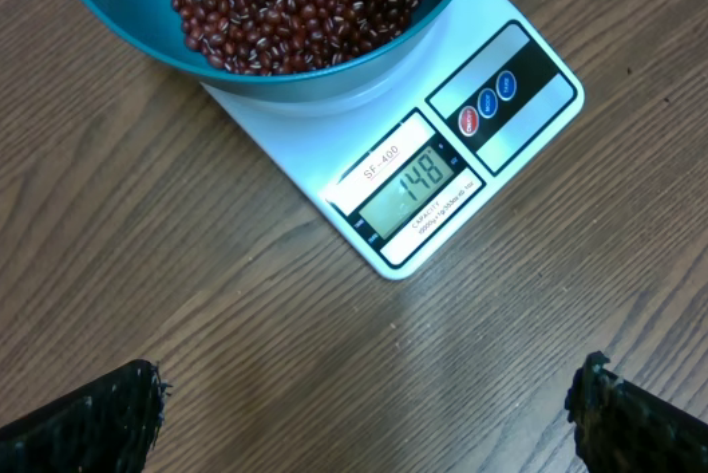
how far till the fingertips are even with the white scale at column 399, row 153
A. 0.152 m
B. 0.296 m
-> A
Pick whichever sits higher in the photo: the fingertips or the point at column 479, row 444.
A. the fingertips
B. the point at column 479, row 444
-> A
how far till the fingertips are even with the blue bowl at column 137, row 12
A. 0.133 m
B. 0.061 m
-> A
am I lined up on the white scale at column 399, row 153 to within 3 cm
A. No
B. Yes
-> B
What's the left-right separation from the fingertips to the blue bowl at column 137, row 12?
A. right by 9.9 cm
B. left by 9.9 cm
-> B
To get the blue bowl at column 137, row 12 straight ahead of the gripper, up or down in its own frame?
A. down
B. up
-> B
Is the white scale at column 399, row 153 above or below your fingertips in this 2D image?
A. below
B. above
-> B
